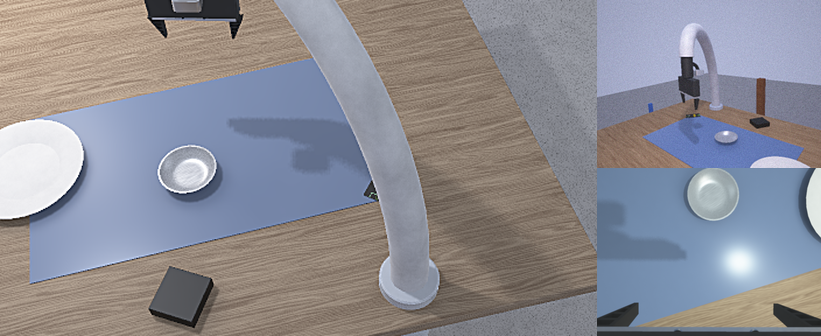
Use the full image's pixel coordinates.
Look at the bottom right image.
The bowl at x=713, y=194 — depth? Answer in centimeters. 28.8 cm.
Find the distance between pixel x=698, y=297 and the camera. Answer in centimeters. 29.9 cm.
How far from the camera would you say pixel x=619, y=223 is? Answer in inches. 10.7 in.
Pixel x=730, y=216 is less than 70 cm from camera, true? Yep.
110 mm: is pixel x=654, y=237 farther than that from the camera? Yep.
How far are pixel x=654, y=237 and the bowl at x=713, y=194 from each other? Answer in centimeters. 15.0 cm.
